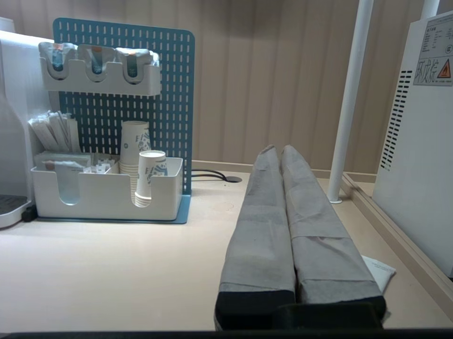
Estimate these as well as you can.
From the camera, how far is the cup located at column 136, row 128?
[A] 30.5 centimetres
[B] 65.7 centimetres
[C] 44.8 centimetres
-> B
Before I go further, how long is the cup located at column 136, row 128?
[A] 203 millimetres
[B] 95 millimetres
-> B
